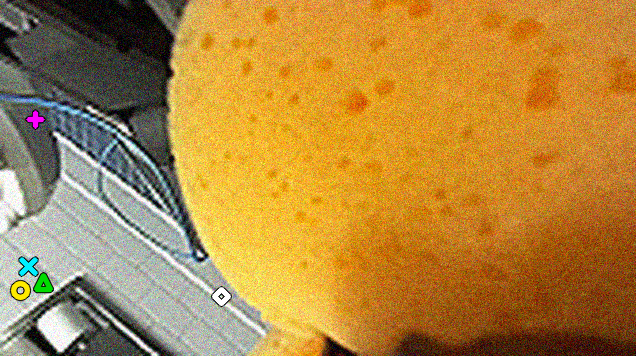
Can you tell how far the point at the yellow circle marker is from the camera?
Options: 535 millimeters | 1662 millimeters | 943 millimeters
943 millimeters
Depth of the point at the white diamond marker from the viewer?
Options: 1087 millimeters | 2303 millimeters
1087 millimeters
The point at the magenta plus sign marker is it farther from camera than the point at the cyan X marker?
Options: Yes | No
No
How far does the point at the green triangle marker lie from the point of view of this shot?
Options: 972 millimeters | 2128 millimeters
972 millimeters
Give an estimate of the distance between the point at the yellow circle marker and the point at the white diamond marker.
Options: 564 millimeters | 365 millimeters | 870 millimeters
564 millimeters
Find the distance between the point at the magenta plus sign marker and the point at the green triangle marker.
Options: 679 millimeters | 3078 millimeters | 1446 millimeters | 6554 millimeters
679 millimeters
